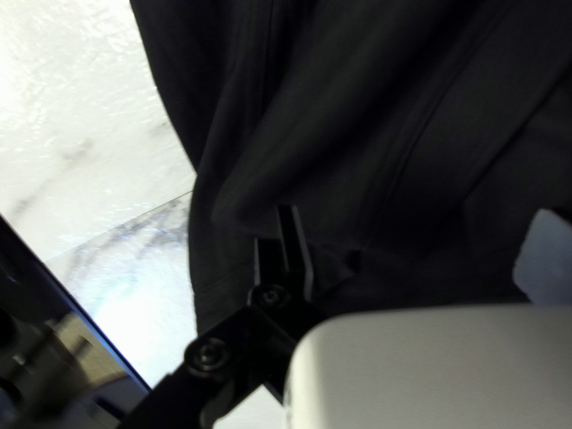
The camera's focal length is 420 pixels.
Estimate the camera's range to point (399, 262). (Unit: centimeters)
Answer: Approximately 21cm.
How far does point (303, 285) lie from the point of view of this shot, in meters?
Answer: Approximately 0.11m.
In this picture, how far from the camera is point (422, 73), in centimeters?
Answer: Approximately 17cm.
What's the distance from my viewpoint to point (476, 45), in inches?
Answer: Approximately 6in.
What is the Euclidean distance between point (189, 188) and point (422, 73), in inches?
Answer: Approximately 6in.
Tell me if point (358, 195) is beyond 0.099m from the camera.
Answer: Yes.
